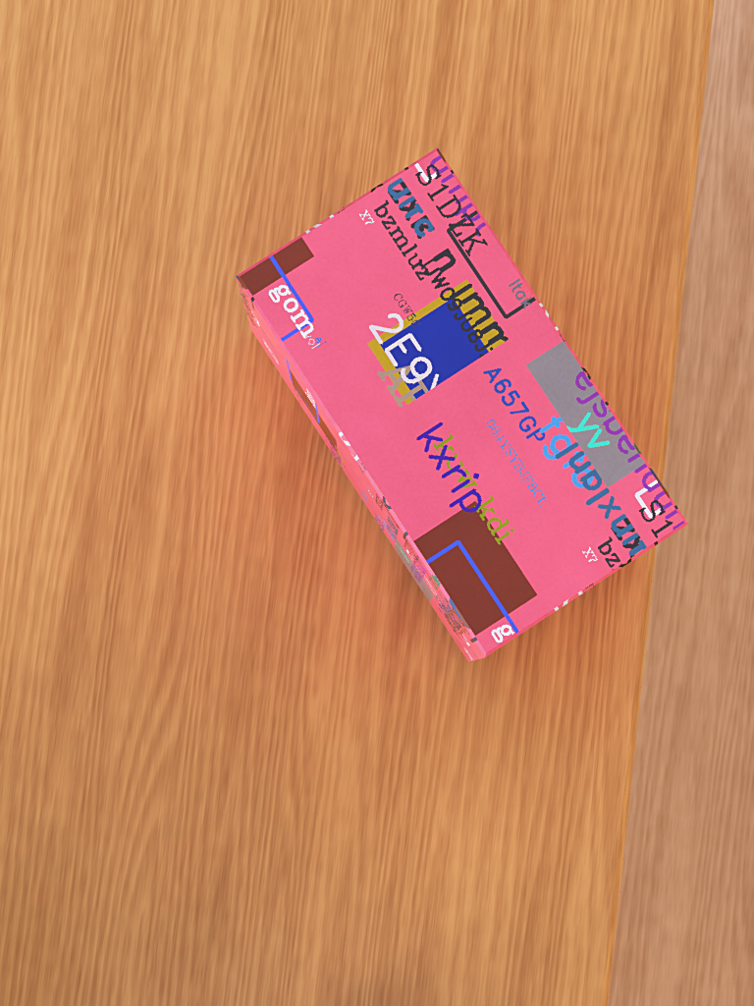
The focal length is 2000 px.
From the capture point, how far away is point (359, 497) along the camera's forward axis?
23.01 inches

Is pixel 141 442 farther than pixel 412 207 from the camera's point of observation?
Yes

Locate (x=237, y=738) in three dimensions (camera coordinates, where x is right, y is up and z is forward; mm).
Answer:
(-40, -68, 578)

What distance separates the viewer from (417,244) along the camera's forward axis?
0.512 metres

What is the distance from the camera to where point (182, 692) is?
0.579 metres

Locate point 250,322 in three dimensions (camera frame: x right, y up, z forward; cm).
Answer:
(-3.6, 5.1, 57.0)

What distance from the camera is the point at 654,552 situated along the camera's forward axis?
0.585m

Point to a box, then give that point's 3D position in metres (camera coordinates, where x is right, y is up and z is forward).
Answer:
[456,406], at (0.020, 0.025, 0.508)

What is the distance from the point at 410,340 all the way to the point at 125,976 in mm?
204

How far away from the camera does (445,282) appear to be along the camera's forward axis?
20.12 inches

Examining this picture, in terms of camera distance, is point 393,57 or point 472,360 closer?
point 472,360

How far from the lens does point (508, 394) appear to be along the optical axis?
1.668 feet

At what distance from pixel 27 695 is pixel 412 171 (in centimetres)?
19.0

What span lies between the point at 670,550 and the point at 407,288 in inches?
39.08

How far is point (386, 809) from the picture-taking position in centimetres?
57.6

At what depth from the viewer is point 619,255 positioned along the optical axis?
0.592 meters
